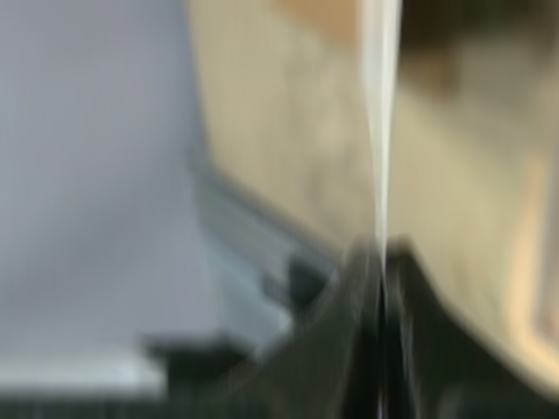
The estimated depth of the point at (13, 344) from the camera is 70.4 cm.
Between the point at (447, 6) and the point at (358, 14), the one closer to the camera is the point at (447, 6).
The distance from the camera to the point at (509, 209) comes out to 34.7 cm.
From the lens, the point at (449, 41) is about 34.6 cm away.
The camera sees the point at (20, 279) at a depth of 68.6 cm.
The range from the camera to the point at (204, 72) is 62.9 cm.
